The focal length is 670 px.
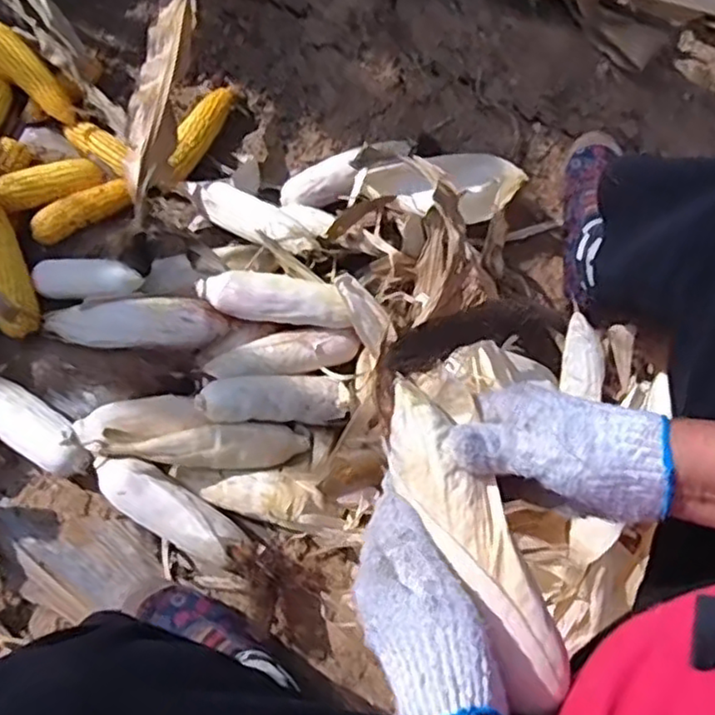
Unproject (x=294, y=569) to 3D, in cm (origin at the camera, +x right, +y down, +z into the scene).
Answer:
(-7.3, 24.3, 76.1)

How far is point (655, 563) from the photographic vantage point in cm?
47.3

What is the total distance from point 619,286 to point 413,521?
41.8cm

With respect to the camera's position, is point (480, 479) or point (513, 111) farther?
point (513, 111)

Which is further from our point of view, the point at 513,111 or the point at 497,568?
the point at 513,111

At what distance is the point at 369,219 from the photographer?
0.908 metres

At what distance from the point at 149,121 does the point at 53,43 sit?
220mm

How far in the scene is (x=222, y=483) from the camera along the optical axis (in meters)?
0.752

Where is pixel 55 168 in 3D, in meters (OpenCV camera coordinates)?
(-0.401, -0.250, 0.870)

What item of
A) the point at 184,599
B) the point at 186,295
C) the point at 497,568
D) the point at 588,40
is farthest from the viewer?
the point at 588,40

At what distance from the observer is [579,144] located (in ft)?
2.915

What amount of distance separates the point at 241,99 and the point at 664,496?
0.863 m

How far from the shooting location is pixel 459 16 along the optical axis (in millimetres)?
954

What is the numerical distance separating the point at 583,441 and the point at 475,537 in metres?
0.079

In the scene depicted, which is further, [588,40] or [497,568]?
[588,40]

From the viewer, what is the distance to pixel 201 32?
41.43 inches

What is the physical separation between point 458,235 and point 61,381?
20.35 inches

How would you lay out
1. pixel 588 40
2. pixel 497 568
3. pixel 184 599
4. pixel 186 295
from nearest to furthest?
pixel 497 568
pixel 184 599
pixel 186 295
pixel 588 40

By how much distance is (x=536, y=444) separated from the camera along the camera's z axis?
0.374 metres

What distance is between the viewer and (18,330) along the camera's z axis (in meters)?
0.813

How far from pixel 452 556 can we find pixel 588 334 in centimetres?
50.4

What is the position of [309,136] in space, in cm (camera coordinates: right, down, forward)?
(-7.2, -32.9, 98.8)

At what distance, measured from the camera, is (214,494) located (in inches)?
29.58
